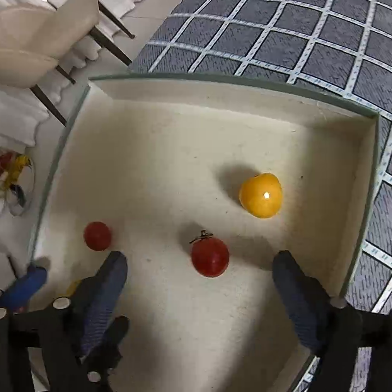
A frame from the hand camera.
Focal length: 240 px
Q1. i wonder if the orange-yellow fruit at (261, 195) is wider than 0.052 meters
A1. no

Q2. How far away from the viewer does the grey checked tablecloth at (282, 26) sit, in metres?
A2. 0.151 meters

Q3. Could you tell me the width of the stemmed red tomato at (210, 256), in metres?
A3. 0.024 meters

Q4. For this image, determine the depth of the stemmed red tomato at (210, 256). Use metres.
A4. 0.117 meters

